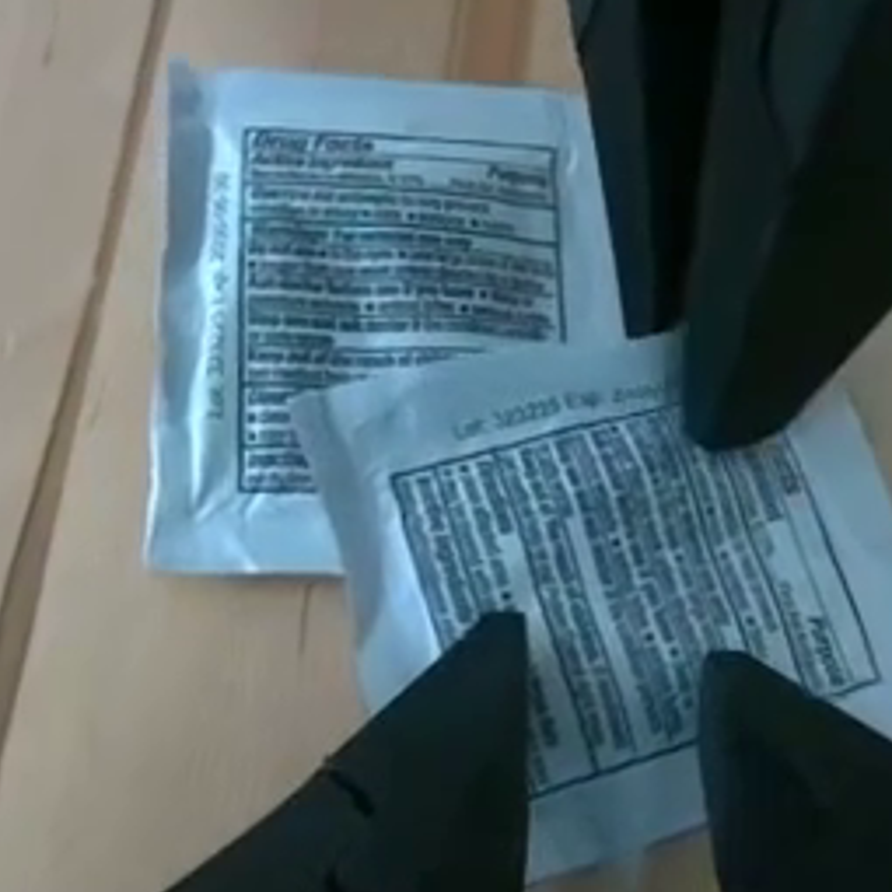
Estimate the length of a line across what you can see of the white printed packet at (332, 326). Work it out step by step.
Actual span ≈ 4.7 cm
Endpoints: (162, 317), (602, 342)
Span in pixels = √((602 - 162)² + (342 - 317)²) = 441 px
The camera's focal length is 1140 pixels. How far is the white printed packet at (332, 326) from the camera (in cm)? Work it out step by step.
Distance from the camera = focal length × actual span / span in pixels = 1140 × 4.7 / 441 = 12.1 cm
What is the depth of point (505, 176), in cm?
12.7
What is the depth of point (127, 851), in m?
0.104
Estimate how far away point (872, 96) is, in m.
0.074
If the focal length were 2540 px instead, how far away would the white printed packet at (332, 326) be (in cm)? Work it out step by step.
Distance from the camera = focal length × actual span / span in pixels = 2540 × 4.7 / 441 = 27.1 cm
